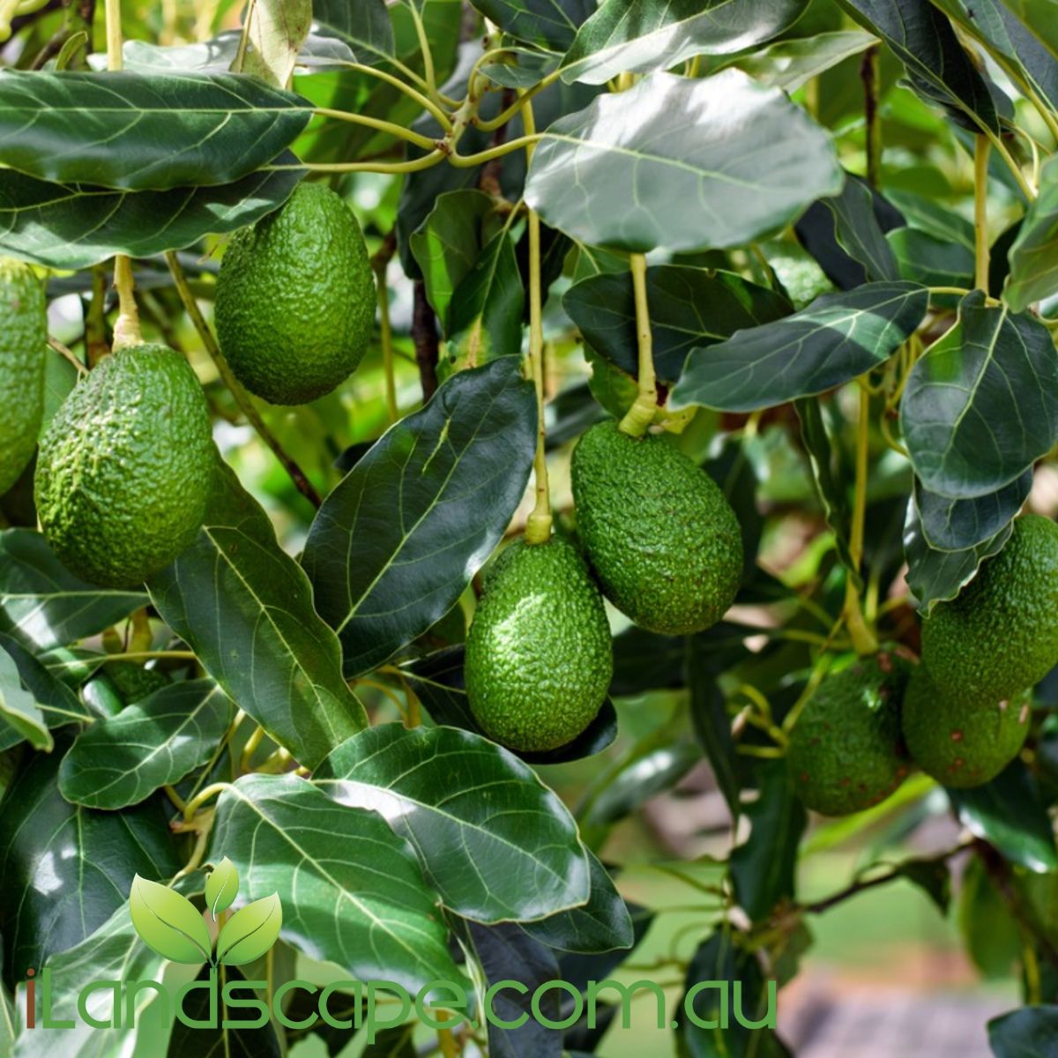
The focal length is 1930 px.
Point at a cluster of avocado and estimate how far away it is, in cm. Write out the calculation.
Location: (562, 601)
Edge pixels: (483, 728), (696, 467)
Size in pixels = √((696 − 483)² + (728 − 467)²) = 337 px
Actual size ≈ 14.4 cm
Depth = focal length × actual size / size in pixels = 1930 × 14.4 / 337 = 82.5 cm
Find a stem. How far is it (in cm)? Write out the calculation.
Location: (237, 384)
Edge pixels: (165, 255), (317, 507)
Size in pixels = √((317 − 165)² + (507 − 255)²) = 294 px
Actual size ≈ 14.0 cm
Depth = focal length × actual size / size in pixels = 1930 × 14.0 / 294 = 91.9 cm
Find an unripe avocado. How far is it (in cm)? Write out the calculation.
Location: (127, 467)
Edge pixels: (97, 582), (157, 345)
Size in pixels = √((157 − 97)² + (582 − 345)²) = 244 px
Actual size ≈ 9.6 cm
Depth = focal length × actual size / size in pixels = 1930 × 9.6 / 244 = 75.9 cm
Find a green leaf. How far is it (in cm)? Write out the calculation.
Location: (681, 165)
Edge pixels: (528, 178), (832, 152)
Size in pixels = √((832 − 528)² + (178 − 152)²) = 305 px
Actual size ≈ 11.2 cm
Depth = focal length × actual size / size in pixels = 1930 × 11.2 / 305 = 70.9 cm
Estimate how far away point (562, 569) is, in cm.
83.3
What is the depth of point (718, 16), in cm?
79.0
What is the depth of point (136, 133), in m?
0.761
